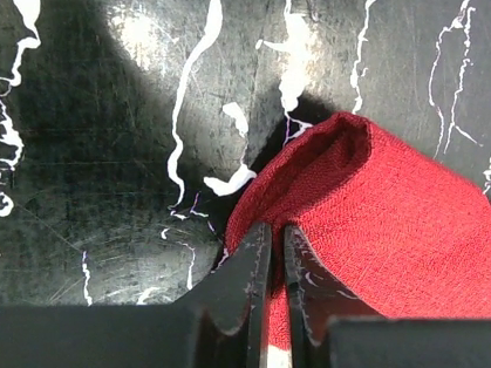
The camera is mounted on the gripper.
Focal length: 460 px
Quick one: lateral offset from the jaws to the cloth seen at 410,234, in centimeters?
Right by 5.4 cm
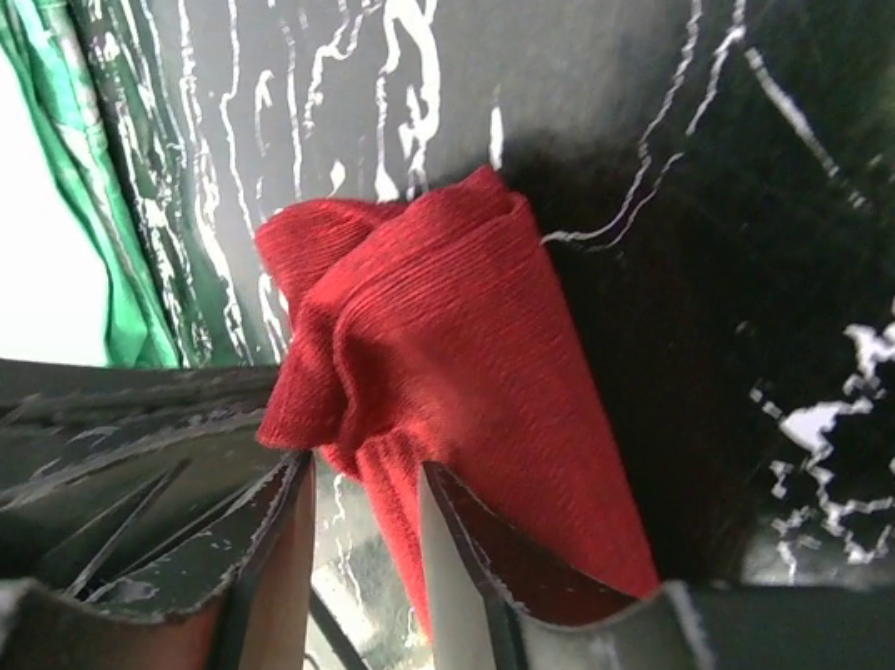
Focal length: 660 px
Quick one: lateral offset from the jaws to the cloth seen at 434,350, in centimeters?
Right by 1.3 cm
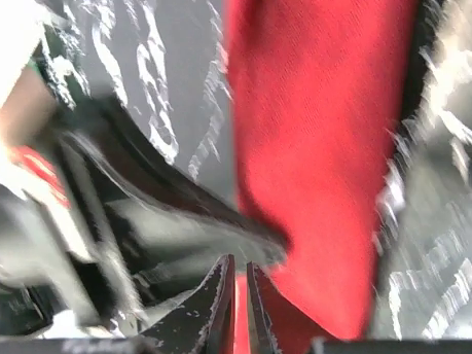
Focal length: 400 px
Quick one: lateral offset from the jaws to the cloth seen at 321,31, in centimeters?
Right by 3.5 cm
